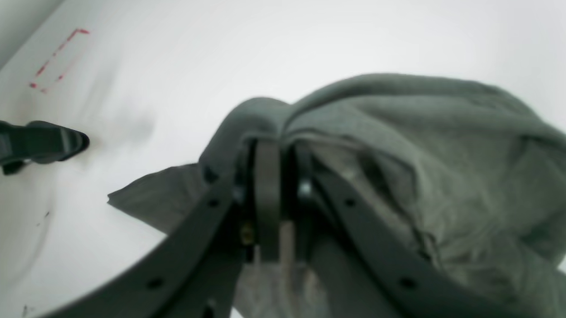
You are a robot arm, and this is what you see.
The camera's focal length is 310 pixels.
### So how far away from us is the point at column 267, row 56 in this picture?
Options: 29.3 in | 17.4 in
17.4 in

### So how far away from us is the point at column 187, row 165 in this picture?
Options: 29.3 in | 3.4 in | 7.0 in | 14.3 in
14.3 in

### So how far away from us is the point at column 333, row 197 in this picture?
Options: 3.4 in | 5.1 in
3.4 in

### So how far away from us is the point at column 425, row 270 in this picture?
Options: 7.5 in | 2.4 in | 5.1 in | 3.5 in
2.4 in

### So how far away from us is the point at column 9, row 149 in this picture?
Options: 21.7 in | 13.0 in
13.0 in

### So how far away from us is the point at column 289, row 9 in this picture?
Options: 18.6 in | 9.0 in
18.6 in

